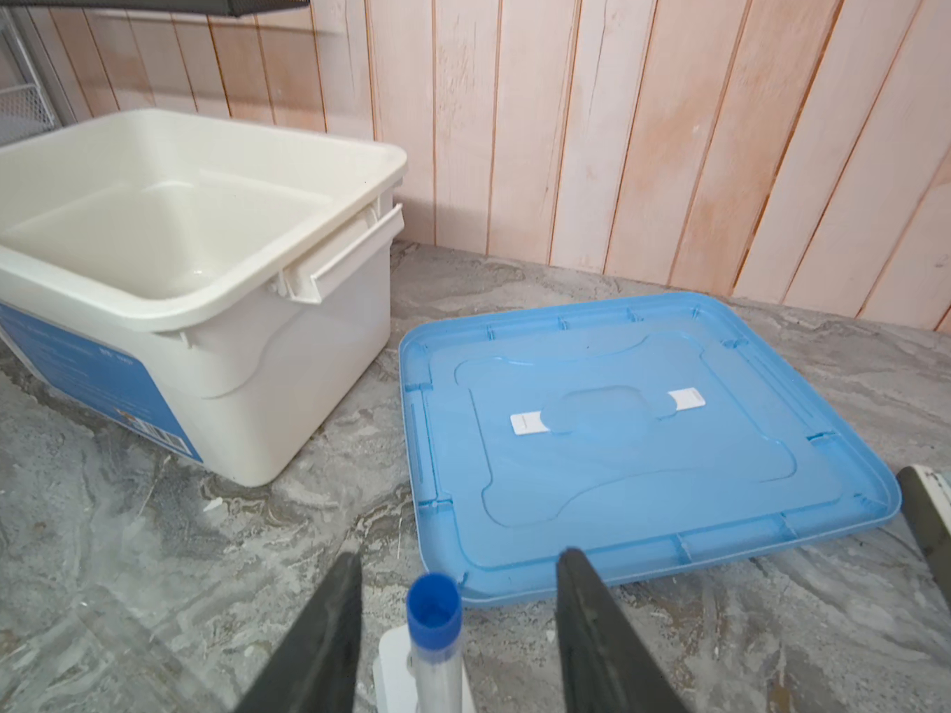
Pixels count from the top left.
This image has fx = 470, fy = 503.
Question: With the picture turned half a revolution, where would the gripper lie relative to the blue lid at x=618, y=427, right or left?
A: right
B: left
Answer: A: right

Question: For someone standing behind the camera and facing the same way, is the blue lid to their left or right of the blue cap at x=432, y=597?
A: right
B: left
Answer: A: right

Question: A gripper starting at the camera moves straight at a fixed speed. Which of the blue lid or the blue cap at x=432, y=597 takes more time to reach?
A: the blue cap
B: the blue lid
Answer: B: the blue lid

Question: If a sensor reports each object's distance from the lens in meters, which reading would be lower, the blue cap at x=432, y=597 or the blue lid?
A: the blue cap
B: the blue lid
Answer: A: the blue cap

